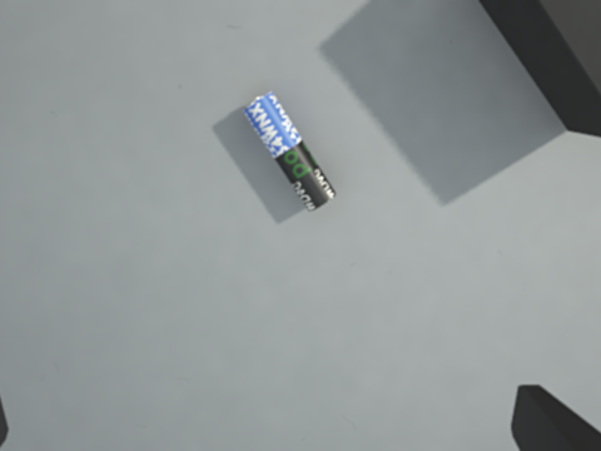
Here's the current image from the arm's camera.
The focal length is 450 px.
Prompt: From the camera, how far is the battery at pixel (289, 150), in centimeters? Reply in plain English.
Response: The battery at pixel (289, 150) sits about 23.7 cm away.

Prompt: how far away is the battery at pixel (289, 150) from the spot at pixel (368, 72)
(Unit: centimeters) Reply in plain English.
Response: 6.0 cm

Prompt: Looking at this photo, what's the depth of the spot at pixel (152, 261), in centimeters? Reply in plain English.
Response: The depth is 28.2 cm.

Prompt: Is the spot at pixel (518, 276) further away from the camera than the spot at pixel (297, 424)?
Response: No

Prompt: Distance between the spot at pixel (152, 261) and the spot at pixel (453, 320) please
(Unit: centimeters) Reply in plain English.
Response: approx 19.2 cm

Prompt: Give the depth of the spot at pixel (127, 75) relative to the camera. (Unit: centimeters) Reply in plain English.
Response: Somewhere near 24.9 cm.

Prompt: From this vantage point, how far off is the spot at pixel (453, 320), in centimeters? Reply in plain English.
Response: 27.9 cm.

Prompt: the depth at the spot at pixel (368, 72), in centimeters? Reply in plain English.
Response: About 23.9 cm from the camera.

